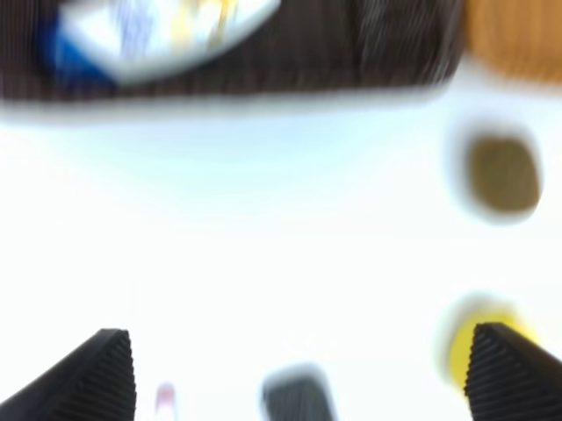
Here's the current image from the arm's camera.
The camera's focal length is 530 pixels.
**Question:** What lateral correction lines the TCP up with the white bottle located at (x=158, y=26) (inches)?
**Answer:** left by 3.3 in

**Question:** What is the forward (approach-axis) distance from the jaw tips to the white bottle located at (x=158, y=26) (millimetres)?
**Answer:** 262 mm

